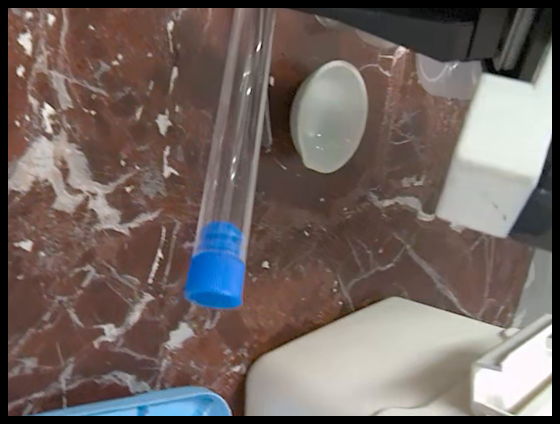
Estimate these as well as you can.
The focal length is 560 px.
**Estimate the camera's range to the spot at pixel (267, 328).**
40.9 cm, roughly.

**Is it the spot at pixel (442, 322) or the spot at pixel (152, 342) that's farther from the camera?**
Looks like the spot at pixel (442, 322).

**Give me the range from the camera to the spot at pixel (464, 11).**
20.1 cm, roughly.

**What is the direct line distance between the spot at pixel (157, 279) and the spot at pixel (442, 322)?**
They're about 23.8 cm apart.

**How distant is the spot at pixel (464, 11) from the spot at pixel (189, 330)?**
Around 23.2 cm, point to point.

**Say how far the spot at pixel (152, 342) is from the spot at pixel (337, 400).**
That's roughly 11.8 cm.

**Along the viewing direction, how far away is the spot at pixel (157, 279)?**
About 32.5 cm from the camera.

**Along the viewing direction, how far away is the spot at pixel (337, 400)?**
It's roughly 34.7 cm from the lens.

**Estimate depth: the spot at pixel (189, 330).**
About 35.1 cm.

